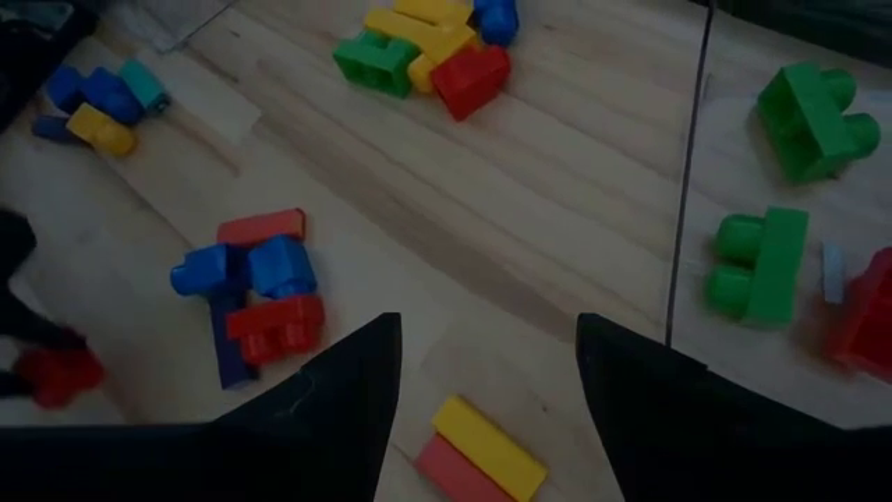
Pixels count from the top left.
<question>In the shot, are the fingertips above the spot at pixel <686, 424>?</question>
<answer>Yes.</answer>
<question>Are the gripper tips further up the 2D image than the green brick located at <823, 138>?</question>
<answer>No.</answer>
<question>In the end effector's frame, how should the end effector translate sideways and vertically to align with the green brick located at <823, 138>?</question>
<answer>Right by 202 mm and up by 27 mm.</answer>
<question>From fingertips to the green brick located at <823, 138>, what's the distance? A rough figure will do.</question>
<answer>265 mm.</answer>
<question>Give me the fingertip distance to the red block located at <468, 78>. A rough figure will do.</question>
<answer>272 mm.</answer>
